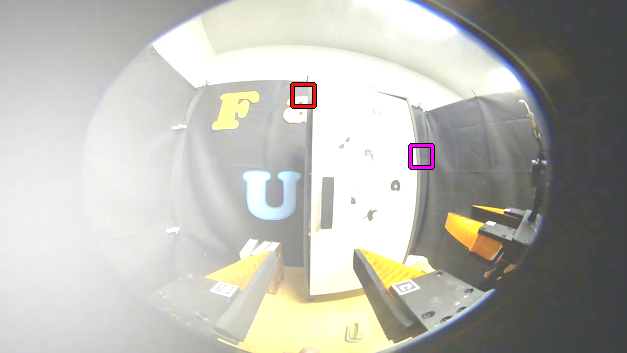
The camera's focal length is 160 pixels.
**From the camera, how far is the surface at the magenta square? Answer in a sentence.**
The distance between the lens and the surface at the magenta square is 38.8 in.

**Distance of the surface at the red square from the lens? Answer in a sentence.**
Seen from the camera, the surface at the red square lies at a depth of 35.9 in.

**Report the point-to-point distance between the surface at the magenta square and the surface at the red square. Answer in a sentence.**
The Euclidean distance from the surface at the magenta square to the surface at the red square measures 39.6 in.

